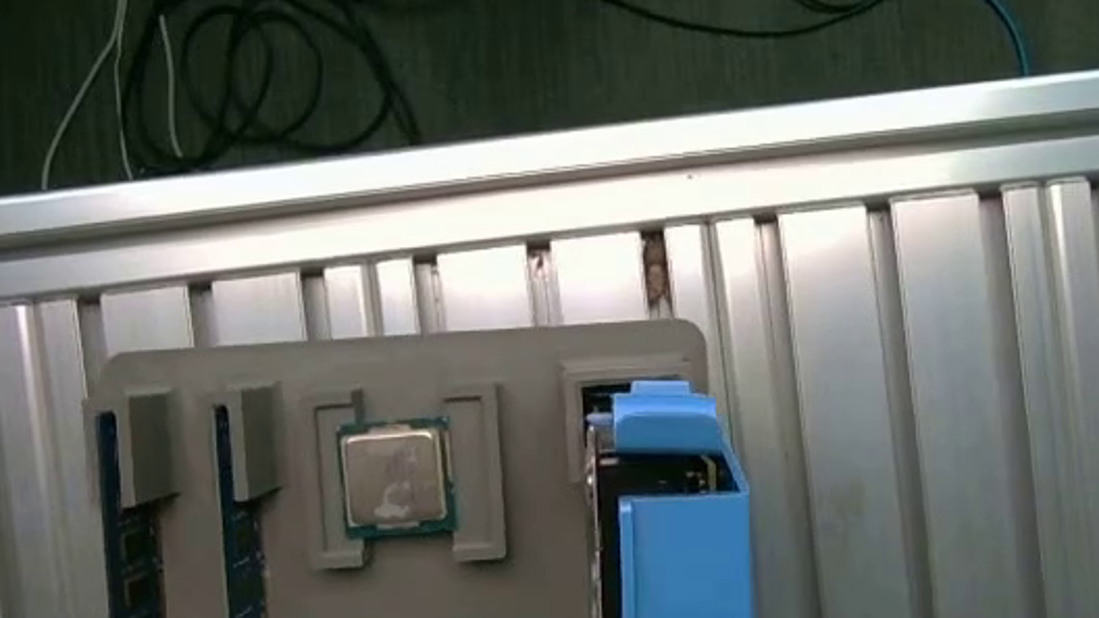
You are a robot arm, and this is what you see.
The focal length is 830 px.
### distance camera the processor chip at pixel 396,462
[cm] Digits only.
27

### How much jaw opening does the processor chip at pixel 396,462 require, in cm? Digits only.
3

